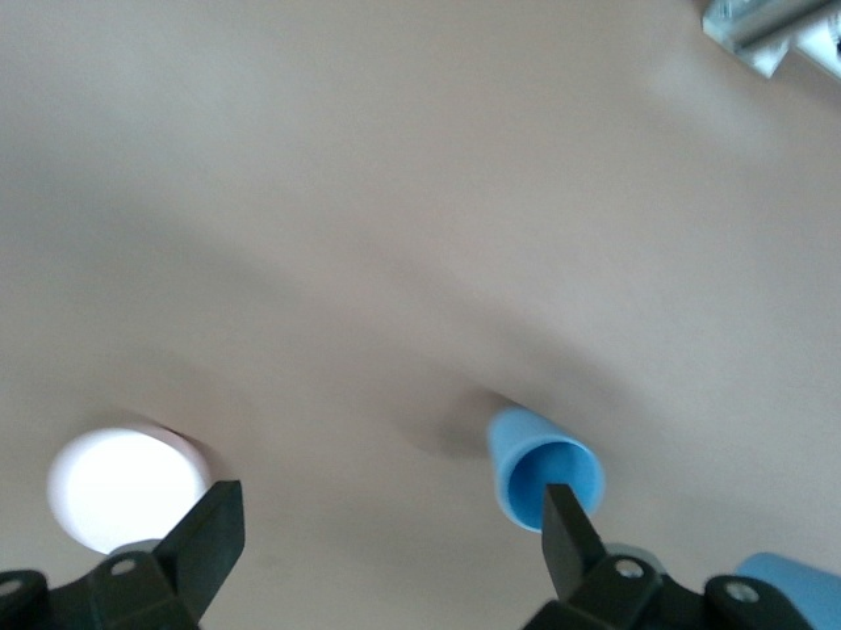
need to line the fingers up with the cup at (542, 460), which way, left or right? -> Hmm, right.
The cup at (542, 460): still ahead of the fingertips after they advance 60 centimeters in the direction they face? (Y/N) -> N.
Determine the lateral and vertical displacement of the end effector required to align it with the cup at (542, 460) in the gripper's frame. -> You'd move 11.3 centimeters to the right and 8.5 centimeters down.
